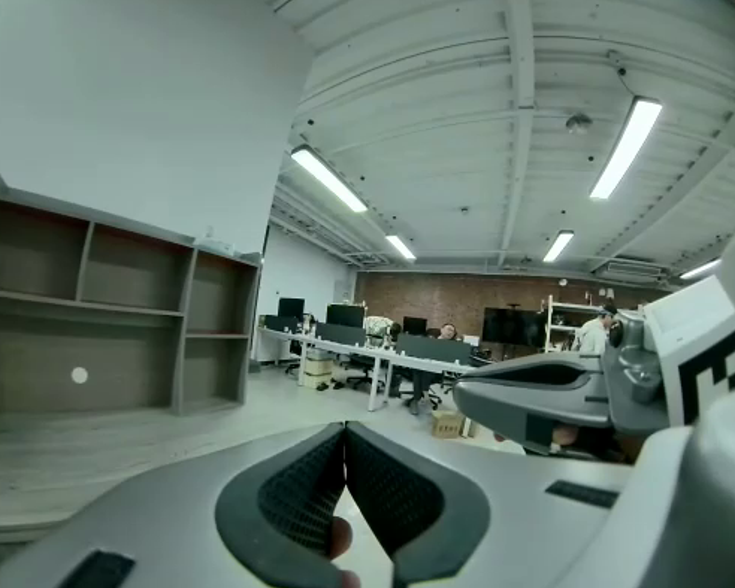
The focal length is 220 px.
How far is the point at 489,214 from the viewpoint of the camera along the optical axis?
3.098 m

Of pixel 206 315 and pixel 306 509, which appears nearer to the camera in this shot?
pixel 306 509

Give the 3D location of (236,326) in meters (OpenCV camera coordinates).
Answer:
(-0.528, 0.126, 0.816)

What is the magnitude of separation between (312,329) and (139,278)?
2.878 meters

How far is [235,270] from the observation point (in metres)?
0.834

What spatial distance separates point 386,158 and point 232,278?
7.223 feet

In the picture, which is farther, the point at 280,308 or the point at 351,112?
the point at 280,308

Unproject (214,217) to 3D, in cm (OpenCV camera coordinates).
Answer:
(-57.0, -30.5, 72.5)

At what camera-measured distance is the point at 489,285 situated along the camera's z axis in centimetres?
466.4

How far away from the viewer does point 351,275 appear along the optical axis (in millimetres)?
5755

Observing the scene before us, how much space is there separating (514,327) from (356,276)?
12.435 feet

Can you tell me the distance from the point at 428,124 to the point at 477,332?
4082 millimetres

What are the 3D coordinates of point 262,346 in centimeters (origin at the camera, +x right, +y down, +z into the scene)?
(-182.0, 91.7, 358.1)

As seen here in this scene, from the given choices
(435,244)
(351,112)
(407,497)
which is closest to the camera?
(407,497)

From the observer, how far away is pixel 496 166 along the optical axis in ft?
6.992

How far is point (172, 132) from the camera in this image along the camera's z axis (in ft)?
1.737

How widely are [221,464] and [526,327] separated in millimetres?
5235

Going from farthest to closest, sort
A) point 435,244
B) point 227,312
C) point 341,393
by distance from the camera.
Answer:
point 435,244, point 341,393, point 227,312

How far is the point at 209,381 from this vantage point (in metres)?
0.723

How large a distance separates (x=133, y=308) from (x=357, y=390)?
3316mm

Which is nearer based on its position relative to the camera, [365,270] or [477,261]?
[477,261]

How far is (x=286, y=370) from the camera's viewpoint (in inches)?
143.45

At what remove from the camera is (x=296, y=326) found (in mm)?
3260
